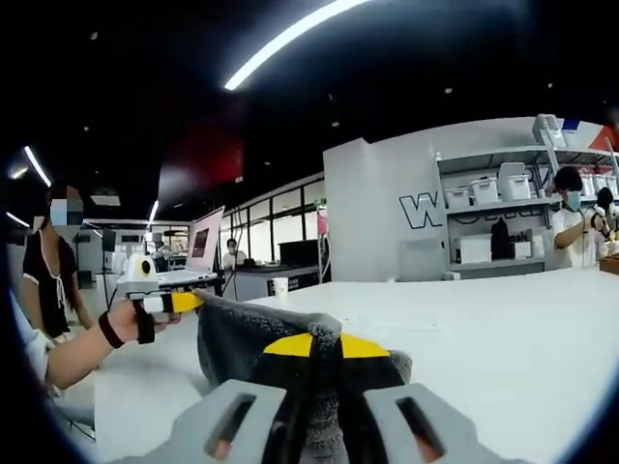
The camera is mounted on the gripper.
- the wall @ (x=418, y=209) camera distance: 247 cm
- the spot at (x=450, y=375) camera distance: 20 cm
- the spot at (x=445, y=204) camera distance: 187 cm
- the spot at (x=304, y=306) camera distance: 69 cm
